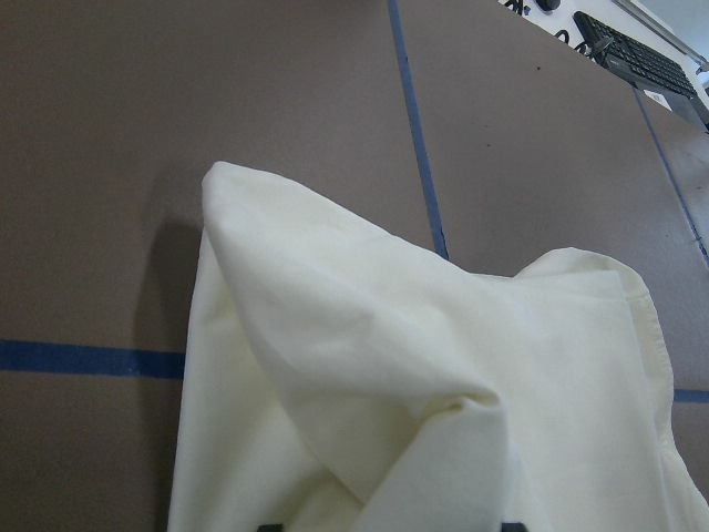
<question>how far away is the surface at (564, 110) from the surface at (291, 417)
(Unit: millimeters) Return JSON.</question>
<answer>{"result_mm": 435}</answer>
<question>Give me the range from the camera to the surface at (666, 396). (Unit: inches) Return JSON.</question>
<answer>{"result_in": 13.4}</answer>
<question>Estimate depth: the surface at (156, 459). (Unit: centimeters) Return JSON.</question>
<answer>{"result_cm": 17.5}</answer>
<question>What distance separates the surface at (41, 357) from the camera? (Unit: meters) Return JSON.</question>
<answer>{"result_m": 0.169}</answer>
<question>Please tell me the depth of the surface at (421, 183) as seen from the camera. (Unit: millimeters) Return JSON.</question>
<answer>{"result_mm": 324}</answer>
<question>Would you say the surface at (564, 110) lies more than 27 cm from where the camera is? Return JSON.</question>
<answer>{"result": true}</answer>
